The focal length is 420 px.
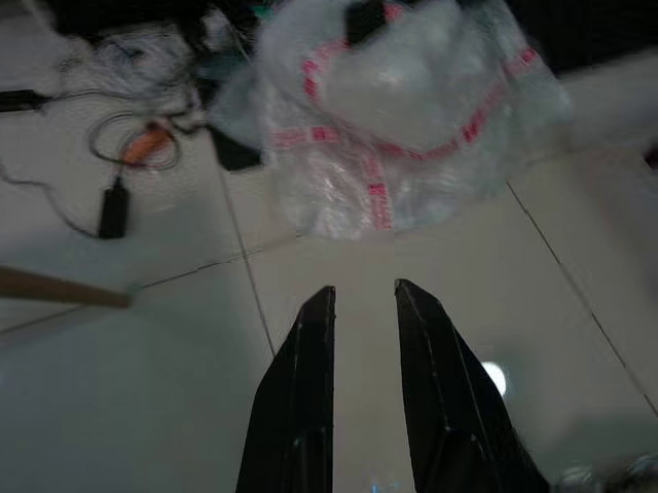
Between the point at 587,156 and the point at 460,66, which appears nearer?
the point at 460,66

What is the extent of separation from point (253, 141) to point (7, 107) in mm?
575

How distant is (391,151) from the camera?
31.87 inches

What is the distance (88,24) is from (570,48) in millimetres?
1177

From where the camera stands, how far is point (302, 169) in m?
0.867

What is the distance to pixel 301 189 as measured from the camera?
85.8 centimetres

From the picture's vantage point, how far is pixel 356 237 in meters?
0.846

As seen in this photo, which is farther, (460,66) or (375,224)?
(375,224)

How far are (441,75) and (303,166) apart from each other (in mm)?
324

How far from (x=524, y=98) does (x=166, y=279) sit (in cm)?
86.0

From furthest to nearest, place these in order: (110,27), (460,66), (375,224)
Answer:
(110,27), (375,224), (460,66)

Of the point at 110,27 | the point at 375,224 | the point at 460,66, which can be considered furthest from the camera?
the point at 110,27

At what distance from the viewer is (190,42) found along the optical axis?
1.030m

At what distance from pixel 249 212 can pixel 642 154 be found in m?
0.885

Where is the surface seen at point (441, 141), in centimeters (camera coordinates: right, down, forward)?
(19.6, -18.7, 75.2)

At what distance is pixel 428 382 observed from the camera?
0.249 feet

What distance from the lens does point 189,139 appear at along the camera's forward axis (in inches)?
37.02

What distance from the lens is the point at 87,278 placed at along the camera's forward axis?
824 millimetres

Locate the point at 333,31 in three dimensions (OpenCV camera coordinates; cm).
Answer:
(0.2, -40.2, 78.2)

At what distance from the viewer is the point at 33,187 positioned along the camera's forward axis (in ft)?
2.935

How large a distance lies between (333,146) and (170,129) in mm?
385

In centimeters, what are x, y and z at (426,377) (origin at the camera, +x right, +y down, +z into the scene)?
(1.7, 2.4, 7.7)

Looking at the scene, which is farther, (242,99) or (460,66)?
(242,99)
